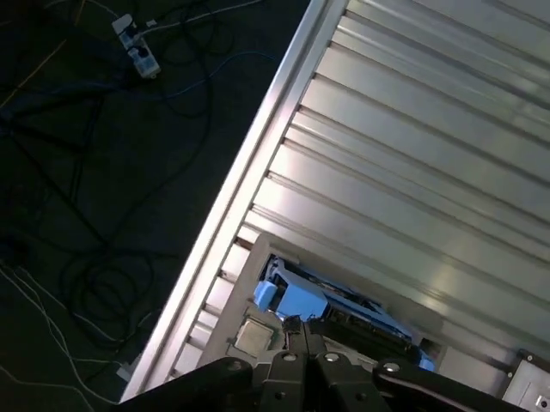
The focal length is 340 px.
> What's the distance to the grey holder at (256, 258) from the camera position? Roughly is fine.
36 cm
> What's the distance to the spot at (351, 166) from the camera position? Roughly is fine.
37 cm
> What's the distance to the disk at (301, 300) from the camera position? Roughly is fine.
21 cm
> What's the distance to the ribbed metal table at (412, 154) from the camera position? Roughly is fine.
37 cm
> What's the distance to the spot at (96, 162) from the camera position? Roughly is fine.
119 cm
